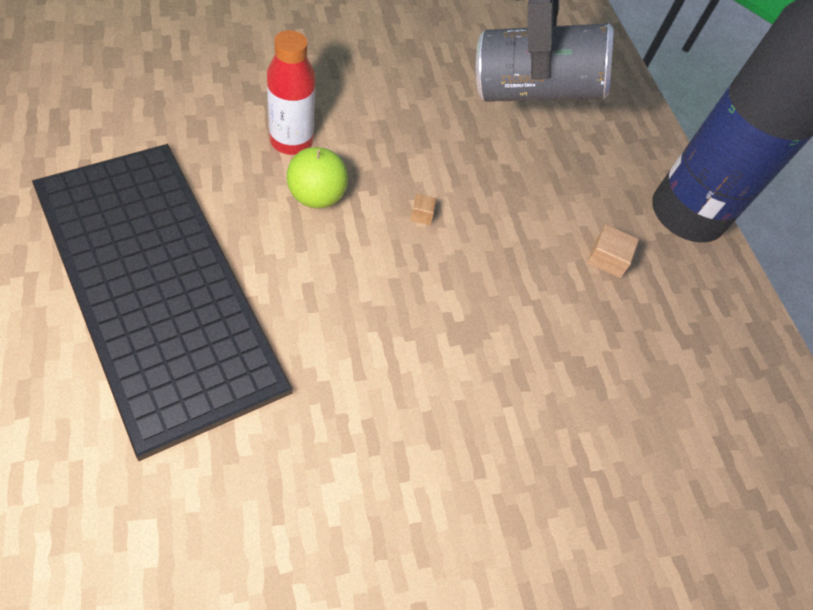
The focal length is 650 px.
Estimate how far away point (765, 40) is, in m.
0.562
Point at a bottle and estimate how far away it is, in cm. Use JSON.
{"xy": [290, 94], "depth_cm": 62.9}
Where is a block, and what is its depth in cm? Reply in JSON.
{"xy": [613, 251], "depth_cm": 65.8}
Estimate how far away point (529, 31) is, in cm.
55.8
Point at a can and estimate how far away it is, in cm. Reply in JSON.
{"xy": [568, 64], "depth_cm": 59.0}
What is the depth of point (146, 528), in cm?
48.8
